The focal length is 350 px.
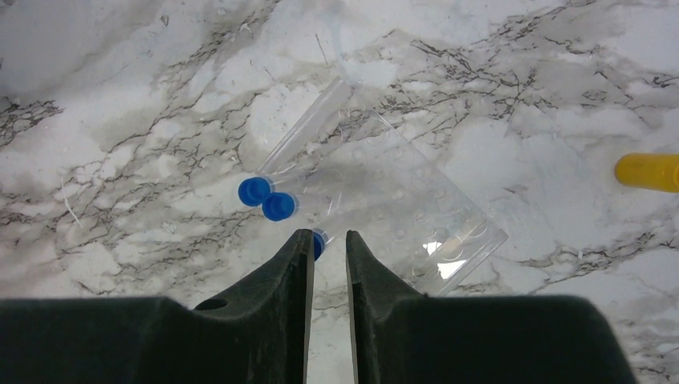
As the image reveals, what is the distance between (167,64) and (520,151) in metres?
0.244

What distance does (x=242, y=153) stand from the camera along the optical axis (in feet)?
0.791

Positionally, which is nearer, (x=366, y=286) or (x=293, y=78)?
(x=366, y=286)

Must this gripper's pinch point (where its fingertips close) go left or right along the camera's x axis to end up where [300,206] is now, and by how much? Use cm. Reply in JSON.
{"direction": "left", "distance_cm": 2.3}

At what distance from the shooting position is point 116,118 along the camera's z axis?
24.9 cm

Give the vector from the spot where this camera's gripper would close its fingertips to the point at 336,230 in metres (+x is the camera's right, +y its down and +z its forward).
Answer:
(0.002, 0.006, 0.092)

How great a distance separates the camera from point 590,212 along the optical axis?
220 mm

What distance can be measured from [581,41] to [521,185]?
0.093 m

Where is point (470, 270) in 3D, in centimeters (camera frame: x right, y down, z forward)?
(8.7, 5.2, 23.4)

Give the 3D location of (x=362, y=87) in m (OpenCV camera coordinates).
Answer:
(0.014, -0.070, 0.226)

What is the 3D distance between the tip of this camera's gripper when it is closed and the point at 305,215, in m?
0.095

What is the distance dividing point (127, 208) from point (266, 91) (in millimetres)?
137

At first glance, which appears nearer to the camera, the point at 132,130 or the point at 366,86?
the point at 366,86

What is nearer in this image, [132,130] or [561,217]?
[561,217]

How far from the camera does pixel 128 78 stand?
24.4 cm

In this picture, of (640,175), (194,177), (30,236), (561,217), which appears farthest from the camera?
(30,236)

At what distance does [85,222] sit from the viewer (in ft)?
0.861

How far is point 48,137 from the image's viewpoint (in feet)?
0.842

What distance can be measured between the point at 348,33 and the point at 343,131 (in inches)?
2.48

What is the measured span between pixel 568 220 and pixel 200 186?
0.250 m

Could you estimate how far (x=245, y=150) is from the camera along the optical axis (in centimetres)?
24.1

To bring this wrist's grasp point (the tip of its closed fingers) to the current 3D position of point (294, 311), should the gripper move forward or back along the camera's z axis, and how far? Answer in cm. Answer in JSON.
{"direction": "back", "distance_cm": 5.6}

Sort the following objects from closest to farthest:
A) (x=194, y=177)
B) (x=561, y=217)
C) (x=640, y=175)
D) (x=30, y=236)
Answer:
(x=640, y=175) < (x=561, y=217) < (x=194, y=177) < (x=30, y=236)

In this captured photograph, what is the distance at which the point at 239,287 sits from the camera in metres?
0.086

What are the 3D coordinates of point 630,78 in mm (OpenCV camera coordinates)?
(175, -70, 208)

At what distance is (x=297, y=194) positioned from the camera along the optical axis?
240 mm

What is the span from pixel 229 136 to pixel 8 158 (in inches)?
7.04
